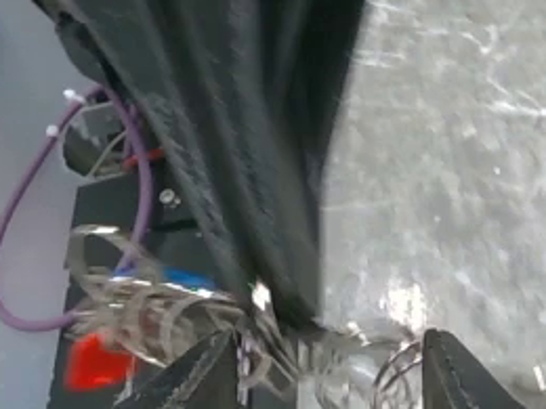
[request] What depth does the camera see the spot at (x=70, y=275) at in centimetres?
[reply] 54.4
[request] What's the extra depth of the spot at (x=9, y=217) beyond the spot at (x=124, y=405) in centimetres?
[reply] 48.7
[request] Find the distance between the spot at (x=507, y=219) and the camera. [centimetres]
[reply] 44.7
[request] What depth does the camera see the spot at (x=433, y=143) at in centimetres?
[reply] 49.4
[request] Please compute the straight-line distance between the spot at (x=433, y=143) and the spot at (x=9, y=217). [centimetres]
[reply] 30.0
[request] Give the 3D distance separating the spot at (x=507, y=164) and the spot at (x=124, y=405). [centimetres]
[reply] 39.3
